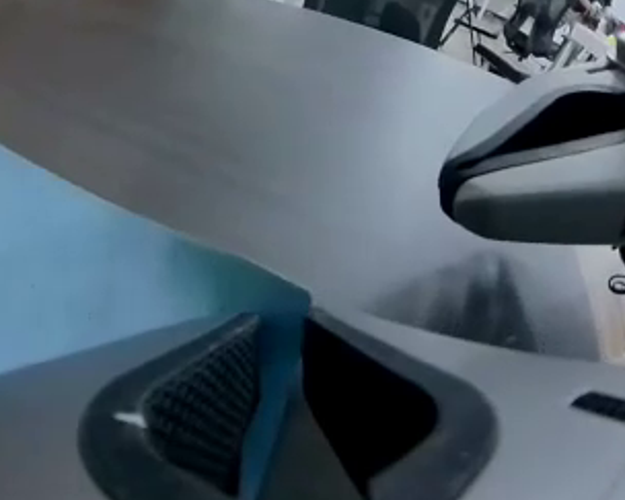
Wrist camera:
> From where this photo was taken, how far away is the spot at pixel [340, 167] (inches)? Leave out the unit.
7.9
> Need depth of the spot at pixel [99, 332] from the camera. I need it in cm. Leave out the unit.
12.5
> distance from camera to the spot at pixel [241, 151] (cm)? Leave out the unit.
18.6
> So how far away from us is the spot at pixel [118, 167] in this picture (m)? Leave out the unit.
0.155
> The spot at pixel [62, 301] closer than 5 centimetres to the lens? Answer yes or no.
no
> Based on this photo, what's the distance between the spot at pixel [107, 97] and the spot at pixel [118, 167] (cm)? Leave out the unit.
7.7
